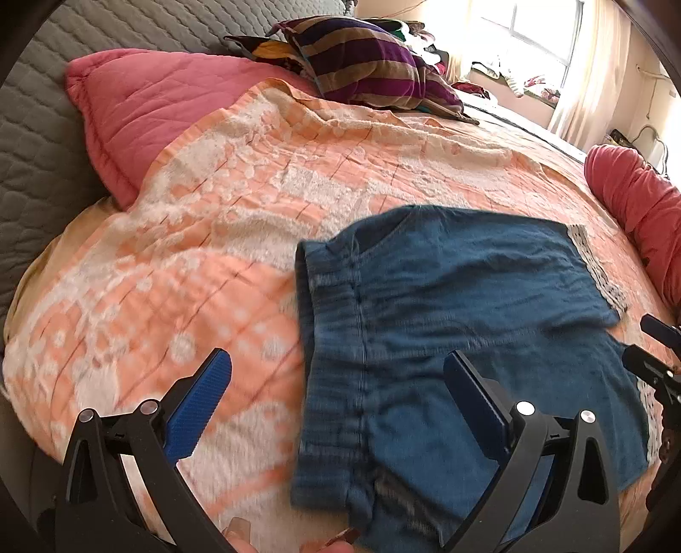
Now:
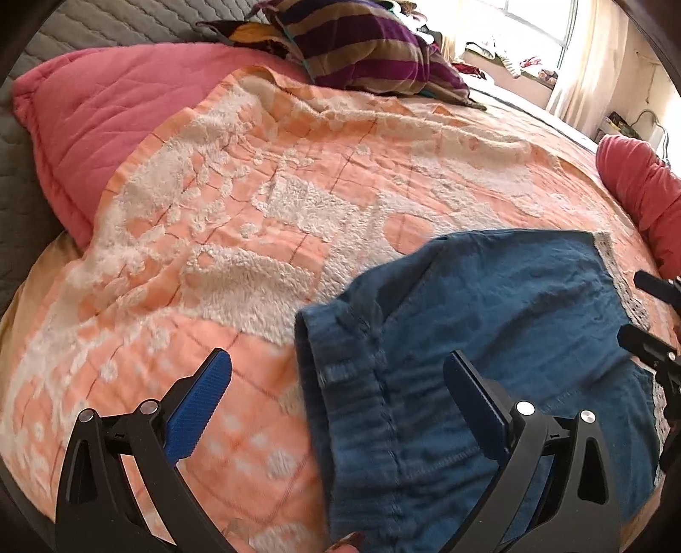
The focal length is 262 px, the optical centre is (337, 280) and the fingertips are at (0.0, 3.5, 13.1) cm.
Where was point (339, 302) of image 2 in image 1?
[329, 242]
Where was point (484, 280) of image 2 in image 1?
[446, 241]
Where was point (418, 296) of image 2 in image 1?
[388, 242]
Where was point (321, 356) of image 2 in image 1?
[312, 269]
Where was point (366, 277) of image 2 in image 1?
[350, 226]
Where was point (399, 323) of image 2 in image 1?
[372, 258]
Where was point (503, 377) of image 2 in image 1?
[460, 308]
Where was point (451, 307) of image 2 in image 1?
[414, 250]
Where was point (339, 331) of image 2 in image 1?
[327, 253]
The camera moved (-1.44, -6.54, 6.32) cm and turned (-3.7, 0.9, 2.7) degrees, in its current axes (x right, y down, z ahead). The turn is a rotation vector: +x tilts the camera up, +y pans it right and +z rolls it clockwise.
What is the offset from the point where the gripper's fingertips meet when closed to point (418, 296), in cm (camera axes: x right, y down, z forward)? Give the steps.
In image 1: (388, 242)
Lens distortion: small
Without the rotation = (388, 242) rotated by (3.7, -0.9, -2.7) degrees = (382, 222)
Shift in y = 222 - 296 = -74 px
Pixels from centre = 222 - 280 = -58 px
Depth = (focal length * move down - pixels from centre * move ahead) / shift = (262 * (-6.54) - (-58) * 6.32) / (-74) = (-1713.48 - (-366.56)) / (-74) = -1346.92 / (-74) = 18.2 cm
Right of the camera: about 5.8 cm
Down from the camera: about 1.1 cm
Offset = (right, down, depth) - fingertips = (5.8, 1.1, 18.2) - (0.0, 3.5, 13.1) = (5.8, -2.4, 5.1) cm
Is that point where the fingertips would close? no
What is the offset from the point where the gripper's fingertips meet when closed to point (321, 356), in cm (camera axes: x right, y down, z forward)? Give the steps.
In image 1: (312, 269)
Lens distortion: small
Without the rotation = (312, 269) rotated by (3.7, -0.9, -2.7) degrees = (307, 253)
Shift in y = 253 - 356 = -103 px
Pixels from centre = 253 - 280 = -27 px
Depth = (focal length * move down - pixels from centre * move ahead) / shift = (262 * (-6.54) - (-27) * 6.32) / (-103) = (-1713.48 - (-170.64)) / (-103) = -1542.84 / (-103) = 15.0 cm
Right of the camera: about -1.0 cm
Down from the camera: about 4.5 cm
Offset = (right, down, depth) - fingertips = (-1.0, 4.5, 15.0) - (0.0, 3.5, 13.1) = (-1.0, 1.0, 1.9) cm
Is that point where the fingertips would close? no
